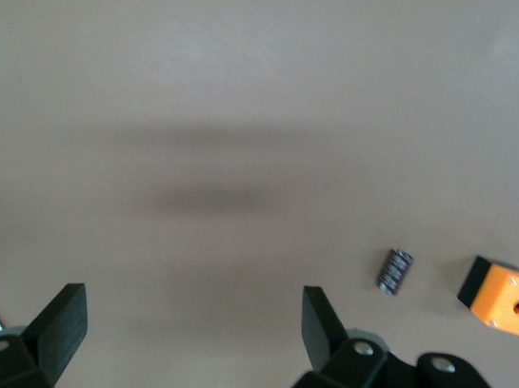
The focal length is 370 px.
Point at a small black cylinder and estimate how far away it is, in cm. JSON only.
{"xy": [398, 261], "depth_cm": 53.3}
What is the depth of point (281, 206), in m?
0.536
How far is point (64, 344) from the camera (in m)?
0.129
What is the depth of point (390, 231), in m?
0.546
